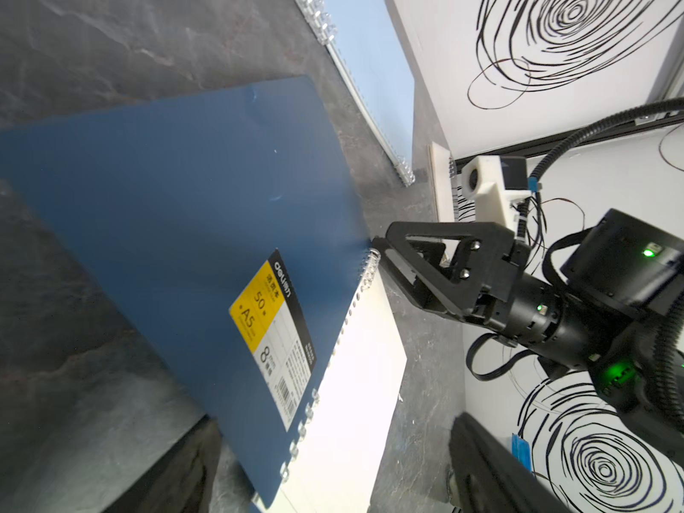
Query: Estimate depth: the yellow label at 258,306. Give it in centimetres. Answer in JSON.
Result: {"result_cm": 15.3}
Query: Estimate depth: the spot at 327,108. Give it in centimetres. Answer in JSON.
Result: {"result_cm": 24.1}
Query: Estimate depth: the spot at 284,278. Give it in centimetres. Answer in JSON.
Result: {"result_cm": 17.2}
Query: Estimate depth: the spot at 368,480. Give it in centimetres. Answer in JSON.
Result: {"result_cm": 24.7}
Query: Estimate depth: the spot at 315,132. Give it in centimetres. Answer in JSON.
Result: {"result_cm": 22.1}
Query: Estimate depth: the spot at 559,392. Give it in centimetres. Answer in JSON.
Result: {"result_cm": 61.2}
